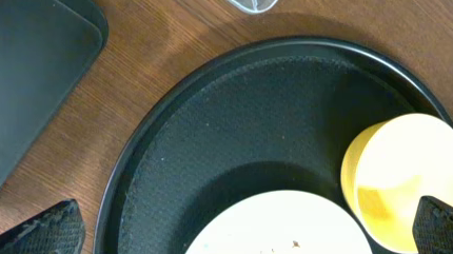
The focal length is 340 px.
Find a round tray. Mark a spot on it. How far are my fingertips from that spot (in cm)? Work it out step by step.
Where the fingertips would meet: at (248, 217), depth ~ 9.5 cm
Round tray: at (249, 131), depth ~ 30.7 cm
Forward = object depth - fingertip depth = 30.7 - 9.5 = 21.2 cm
Right of the fingertips ~ -0.2 cm
Down from the fingertips ~ -0.2 cm
Total distance = sqrt(forward**2 + right**2 + down**2) = sqrt(21.2**2 + (-0.2)**2 + (-0.2)**2) = 21.2 cm
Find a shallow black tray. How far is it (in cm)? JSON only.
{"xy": [11, 32], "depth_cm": 25.9}
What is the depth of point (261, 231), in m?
0.299
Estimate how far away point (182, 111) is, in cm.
29.2
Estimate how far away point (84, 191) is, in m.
0.273
